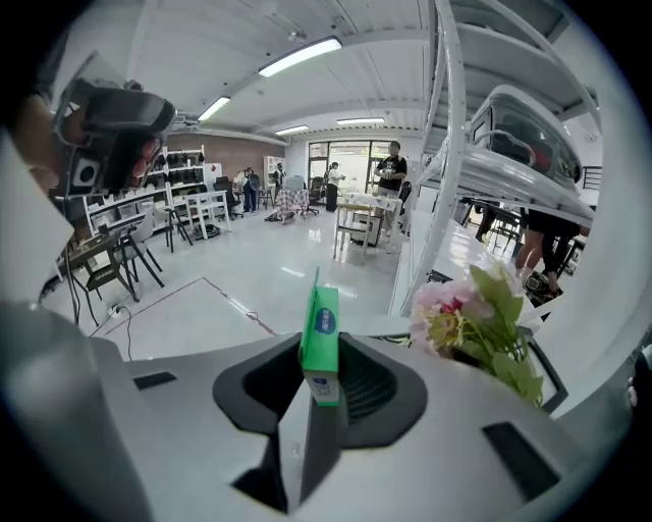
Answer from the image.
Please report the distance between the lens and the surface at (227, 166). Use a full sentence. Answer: Measured from the camera, the surface at (227, 166) is 376 cm away.
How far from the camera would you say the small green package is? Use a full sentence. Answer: The camera is separated from the small green package by 10 cm.
